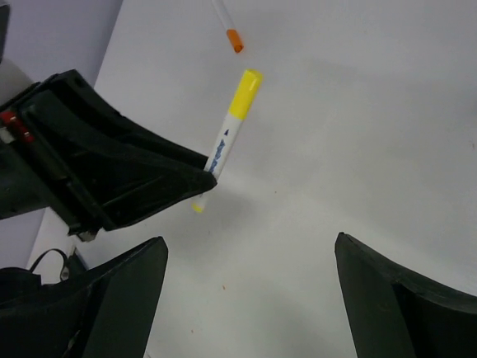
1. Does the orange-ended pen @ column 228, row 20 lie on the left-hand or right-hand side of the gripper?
Confirmed: left.
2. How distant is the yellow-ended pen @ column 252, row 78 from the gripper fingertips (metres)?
That's about 0.107 m.
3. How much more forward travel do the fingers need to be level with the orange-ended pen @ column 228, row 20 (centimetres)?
That'd be 34.7 cm.
